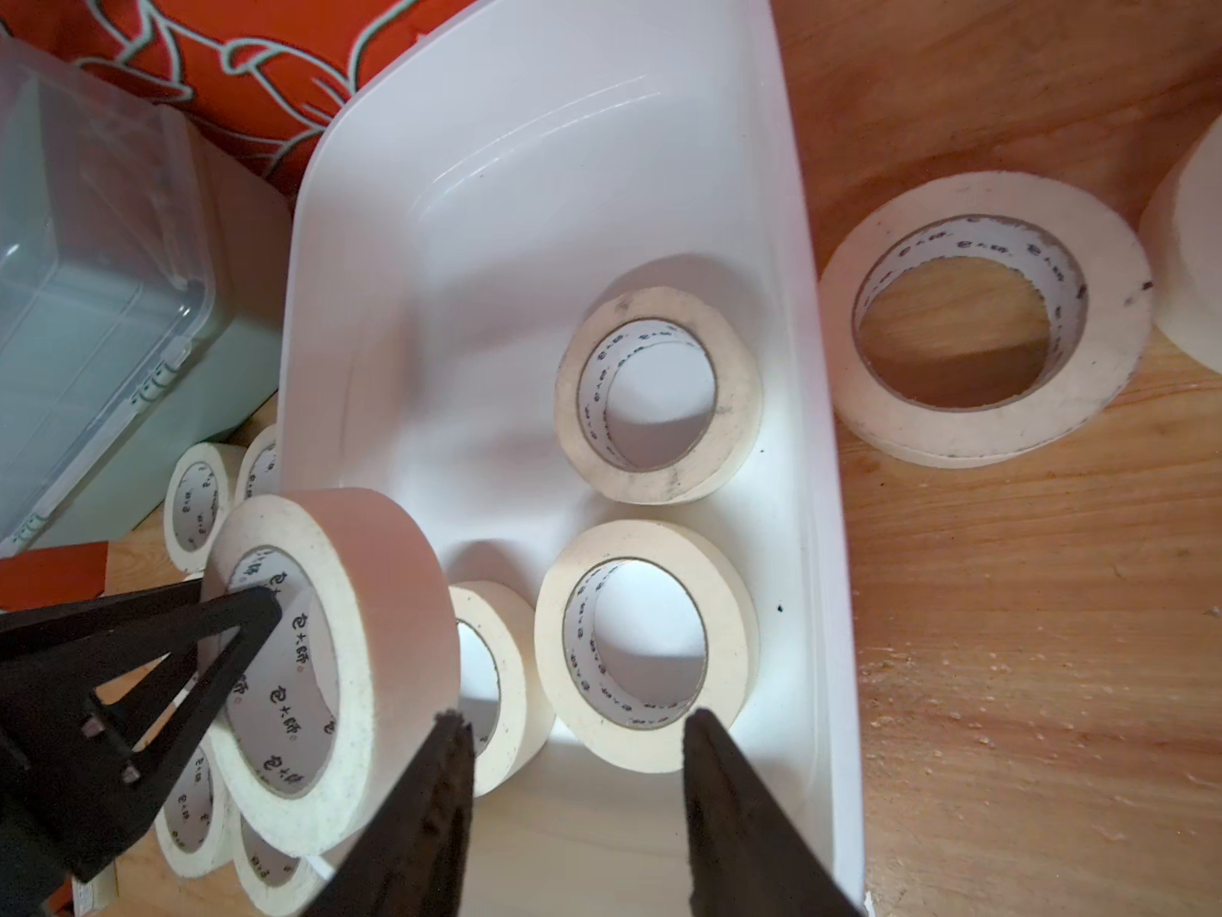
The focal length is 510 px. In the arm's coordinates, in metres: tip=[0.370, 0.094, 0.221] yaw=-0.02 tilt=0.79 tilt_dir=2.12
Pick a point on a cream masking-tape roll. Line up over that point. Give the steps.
Cream masking-tape roll: pixel (1019, 221)
Going straight down, the gripper lands at: (755, 624)
Gap right in the picture ~ 0.115 m
Gap up in the picture ~ 0.159 m
Picture right, in the arm's axes = (cos(yaw), sin(yaw)) = (cos(-0.02), sin(-0.02)) = (1.000, -0.020)
Picture up, in the arm's axes = (-sin(yaw), cos(yaw)) = (0.020, 1.000)
Move = gap right * picture right + gap up * picture up = 0.115 * (1.000, -0.020) + 0.159 * (0.020, 1.000) = (0.118, 0.157) m
Target = tip + move = (0.370, 0.094) + (0.118, 0.157) = (0.488, 0.251) m
Distance to move = sqrt(0.118**2 + 0.157**2) = 0.196 m
Lined up before moving (within 0.02 m)? 0.196 >= 0.02, so no
